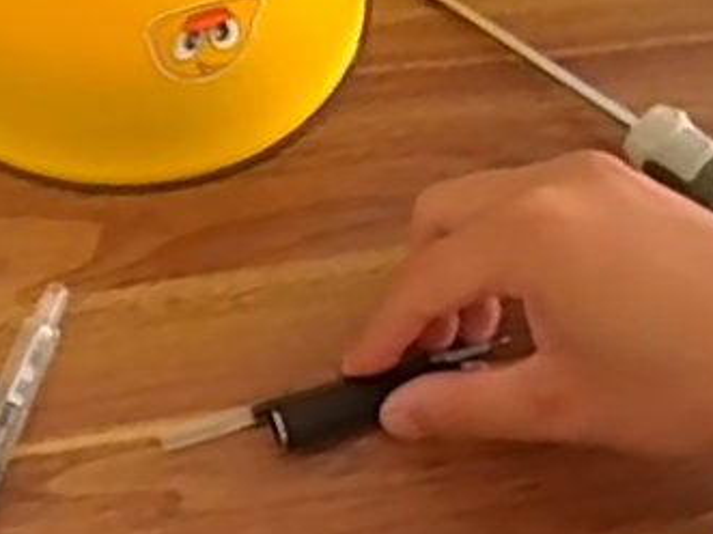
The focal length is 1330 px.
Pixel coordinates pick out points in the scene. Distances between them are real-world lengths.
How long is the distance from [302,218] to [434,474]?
9.5cm

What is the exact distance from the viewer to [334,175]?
1.447 feet

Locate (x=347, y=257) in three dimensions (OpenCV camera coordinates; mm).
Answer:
(-3, -3, 423)

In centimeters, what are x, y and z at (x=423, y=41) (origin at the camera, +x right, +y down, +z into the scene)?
(2.4, -8.1, 47.6)

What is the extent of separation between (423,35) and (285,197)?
0.09 metres

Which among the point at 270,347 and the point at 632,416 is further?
the point at 270,347

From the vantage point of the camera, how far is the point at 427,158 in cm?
44.9

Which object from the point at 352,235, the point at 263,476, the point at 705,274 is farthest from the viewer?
the point at 352,235

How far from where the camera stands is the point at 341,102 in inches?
17.98

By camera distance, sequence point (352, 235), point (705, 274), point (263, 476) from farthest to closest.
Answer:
point (352, 235)
point (263, 476)
point (705, 274)

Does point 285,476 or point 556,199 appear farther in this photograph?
point 285,476

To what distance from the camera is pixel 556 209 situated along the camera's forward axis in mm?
339

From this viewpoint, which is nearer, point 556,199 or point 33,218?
point 556,199

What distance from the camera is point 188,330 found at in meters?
0.40

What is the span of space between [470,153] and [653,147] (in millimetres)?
60

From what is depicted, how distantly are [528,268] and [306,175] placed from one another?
4.68 inches

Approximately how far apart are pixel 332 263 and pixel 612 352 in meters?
0.11

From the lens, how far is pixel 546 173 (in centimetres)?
35.4

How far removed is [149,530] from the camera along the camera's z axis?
0.37m

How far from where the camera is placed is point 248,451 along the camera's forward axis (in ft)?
1.27

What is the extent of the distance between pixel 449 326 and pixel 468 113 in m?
0.09

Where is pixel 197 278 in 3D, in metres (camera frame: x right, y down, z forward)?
(-0.050, 0.004, 0.413)

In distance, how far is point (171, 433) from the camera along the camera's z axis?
0.38m
